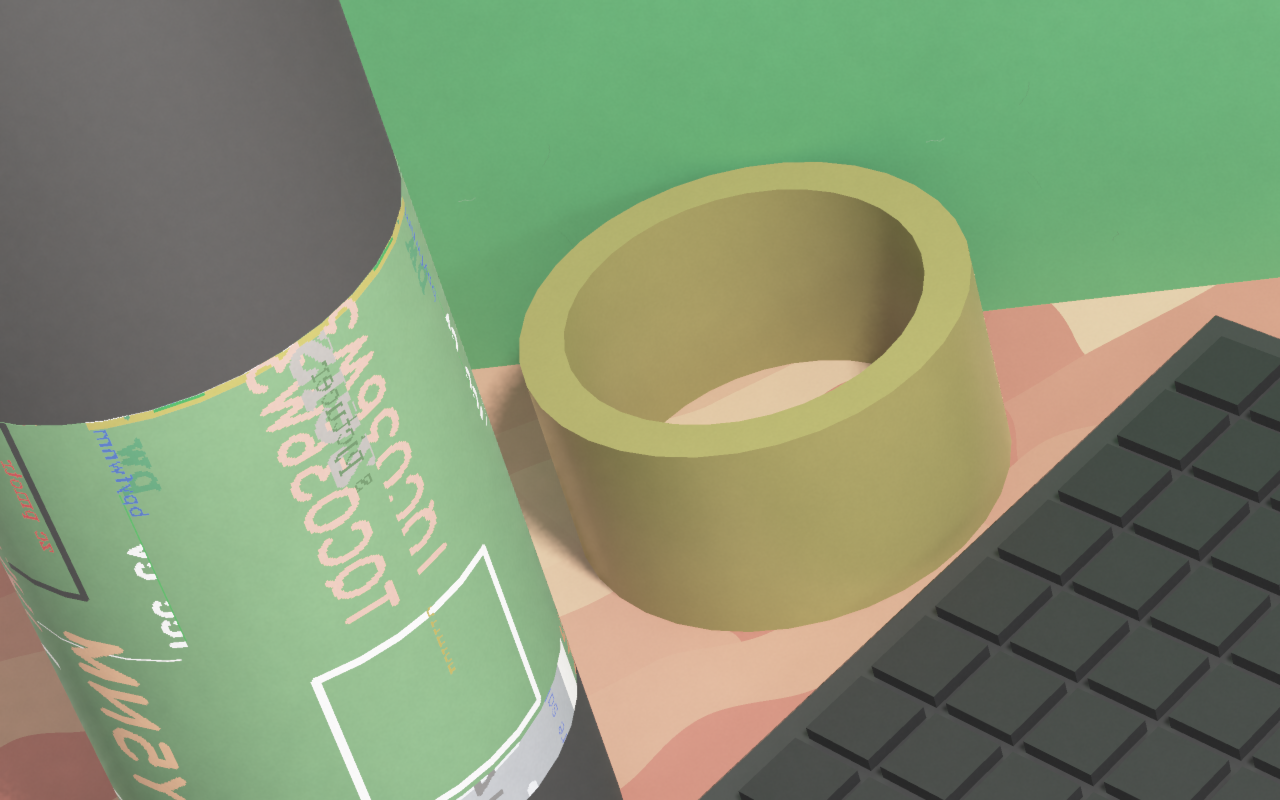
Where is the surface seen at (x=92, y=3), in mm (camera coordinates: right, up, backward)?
(-78, 57, -470)

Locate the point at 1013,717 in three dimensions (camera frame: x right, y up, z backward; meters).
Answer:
(0.069, -0.059, -0.610)

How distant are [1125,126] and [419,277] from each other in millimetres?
209

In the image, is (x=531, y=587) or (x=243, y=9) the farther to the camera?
(x=531, y=587)

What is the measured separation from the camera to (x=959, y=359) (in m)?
0.657

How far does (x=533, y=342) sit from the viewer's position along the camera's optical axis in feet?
2.237

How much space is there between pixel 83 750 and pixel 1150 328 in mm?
246

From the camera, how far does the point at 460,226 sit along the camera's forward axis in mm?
734

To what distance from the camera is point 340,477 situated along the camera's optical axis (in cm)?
53.3

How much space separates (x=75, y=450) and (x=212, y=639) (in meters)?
0.044

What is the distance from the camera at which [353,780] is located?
0.566m

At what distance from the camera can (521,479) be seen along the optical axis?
726 millimetres

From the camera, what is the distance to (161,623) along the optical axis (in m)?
0.541

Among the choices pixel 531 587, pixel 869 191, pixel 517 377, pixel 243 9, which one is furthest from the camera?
pixel 517 377

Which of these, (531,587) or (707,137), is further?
(707,137)

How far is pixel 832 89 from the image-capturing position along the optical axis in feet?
2.288

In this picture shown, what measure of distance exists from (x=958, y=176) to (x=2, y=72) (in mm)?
285

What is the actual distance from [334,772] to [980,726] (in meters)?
0.126

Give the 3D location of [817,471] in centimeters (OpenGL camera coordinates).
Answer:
(3.5, -1.4, -64.4)

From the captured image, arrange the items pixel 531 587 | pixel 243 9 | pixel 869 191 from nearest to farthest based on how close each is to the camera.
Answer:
pixel 243 9 < pixel 531 587 < pixel 869 191

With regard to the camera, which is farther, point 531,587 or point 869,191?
point 869,191

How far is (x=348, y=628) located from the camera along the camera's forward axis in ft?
1.796

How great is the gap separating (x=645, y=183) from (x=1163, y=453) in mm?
135
